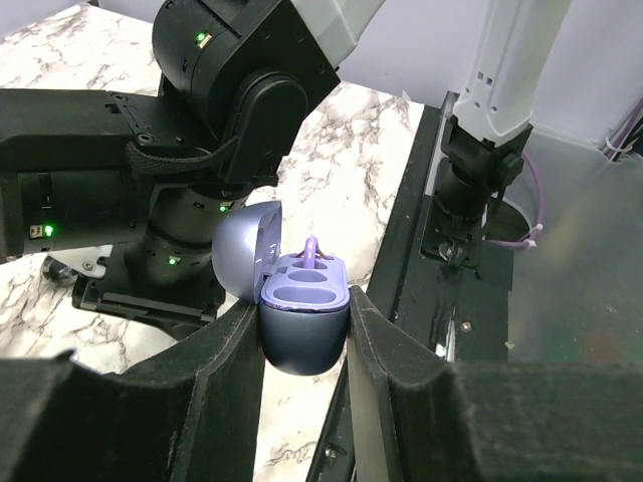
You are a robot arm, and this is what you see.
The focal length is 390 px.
Can you measure point (271, 424) to point (340, 250)?
1: 20.5cm
2: 41.6cm
-> 1
depth of point (271, 424)
1: 72.7cm
2: 33.2cm
-> 2
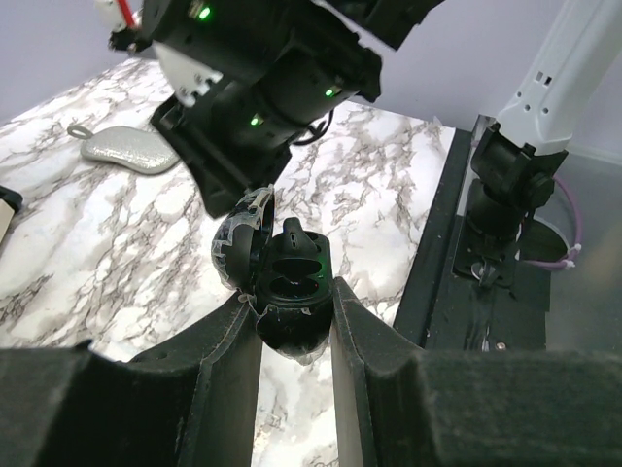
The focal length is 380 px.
Can you measure point (163, 119) to point (378, 182)?
1: 5.0cm
2: 9.8cm
3: 37.4cm
4: 19.1cm
-> 3
depth of point (231, 252)
1: 42.8cm
2: 10.5cm
3: 21.2cm
-> 2
